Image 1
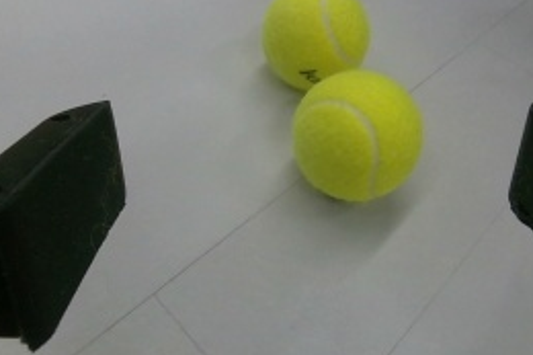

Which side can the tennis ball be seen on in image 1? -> right
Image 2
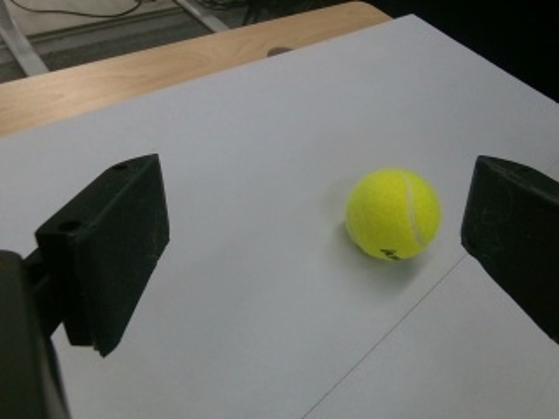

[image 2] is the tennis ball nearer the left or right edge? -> right
